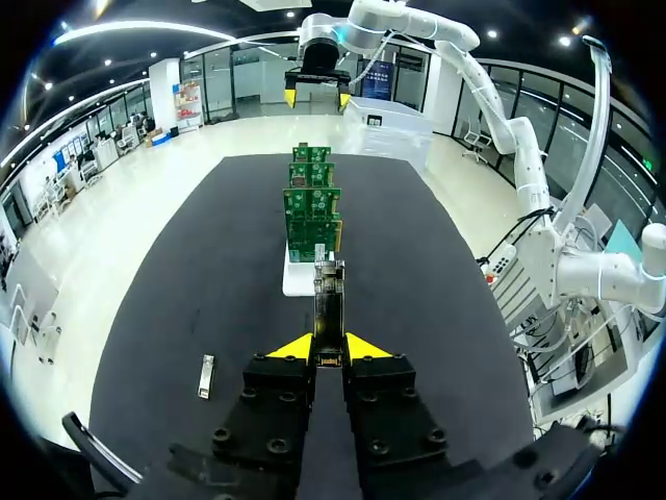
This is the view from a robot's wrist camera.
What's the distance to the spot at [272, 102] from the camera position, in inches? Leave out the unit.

170.1

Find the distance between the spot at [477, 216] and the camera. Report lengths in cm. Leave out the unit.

214.9

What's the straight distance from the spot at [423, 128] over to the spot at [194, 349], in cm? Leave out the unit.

279.2

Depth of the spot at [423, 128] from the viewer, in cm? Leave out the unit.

214.7

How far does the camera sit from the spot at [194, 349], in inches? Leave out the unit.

9.0

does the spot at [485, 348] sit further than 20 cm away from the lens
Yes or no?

yes

